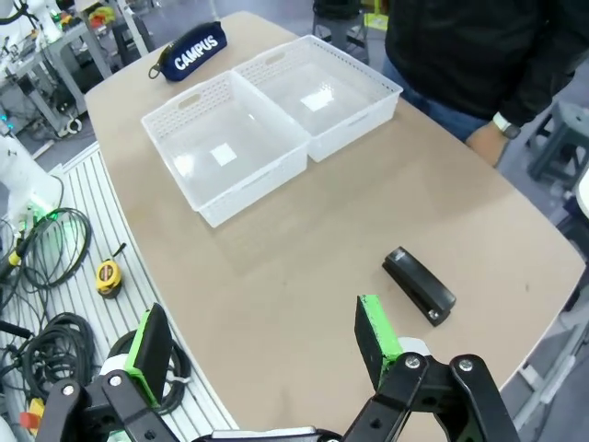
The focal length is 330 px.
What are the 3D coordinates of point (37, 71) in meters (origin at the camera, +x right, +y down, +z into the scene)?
(-1.995, -1.209, 1.799)

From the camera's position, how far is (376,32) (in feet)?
7.681

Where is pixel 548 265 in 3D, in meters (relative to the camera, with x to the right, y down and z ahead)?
(0.422, 0.063, 0.437)

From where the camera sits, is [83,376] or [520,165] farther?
[520,165]

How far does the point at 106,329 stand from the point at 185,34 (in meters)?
0.736

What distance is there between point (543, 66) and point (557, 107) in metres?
1.412

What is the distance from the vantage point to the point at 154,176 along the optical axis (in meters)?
0.608

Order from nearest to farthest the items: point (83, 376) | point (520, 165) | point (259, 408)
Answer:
point (259, 408) → point (83, 376) → point (520, 165)

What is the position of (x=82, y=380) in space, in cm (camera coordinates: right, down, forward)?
(-42.5, 30.5, 51.8)

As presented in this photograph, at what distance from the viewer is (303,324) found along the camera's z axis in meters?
0.444

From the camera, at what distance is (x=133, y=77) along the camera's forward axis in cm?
81.7

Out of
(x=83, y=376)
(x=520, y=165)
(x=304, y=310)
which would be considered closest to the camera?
(x=304, y=310)

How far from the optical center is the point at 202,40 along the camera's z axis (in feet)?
2.542

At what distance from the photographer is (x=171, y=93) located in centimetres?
74.3

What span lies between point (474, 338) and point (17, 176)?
1.050m

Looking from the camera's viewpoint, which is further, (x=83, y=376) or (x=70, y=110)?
(x=70, y=110)

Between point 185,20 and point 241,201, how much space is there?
3.056m

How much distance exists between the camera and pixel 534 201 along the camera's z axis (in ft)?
4.982

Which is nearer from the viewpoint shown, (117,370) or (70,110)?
(117,370)

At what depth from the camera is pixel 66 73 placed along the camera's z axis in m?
1.752

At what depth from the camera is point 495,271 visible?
44.7 centimetres

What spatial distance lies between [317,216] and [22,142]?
10.366 ft

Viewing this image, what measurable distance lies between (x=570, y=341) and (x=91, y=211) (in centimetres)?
199.6
